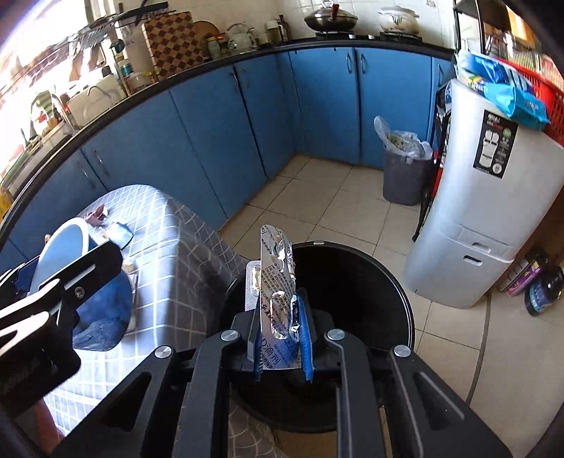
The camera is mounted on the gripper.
Operator: Tell me the distance between the camera and the spot at [146, 322]. In cm, please.
Robot: I'd estimate 16.5 cm.
Operator: how far is the open black bin near [353, 282] from the spot at [176, 316] in real life
In cm, please.
Robot: About 22.3 cm apart.
Operator: How far would I have to move to get from the spot at [146, 322] to the spot at [240, 184] in a straight line in cm?
Robot: That's roughly 100.3 cm.
Operator: Which is at less depth: the spot at [371, 103] or the open black bin near [353, 282]?
Robot: The open black bin near [353, 282] is in front.
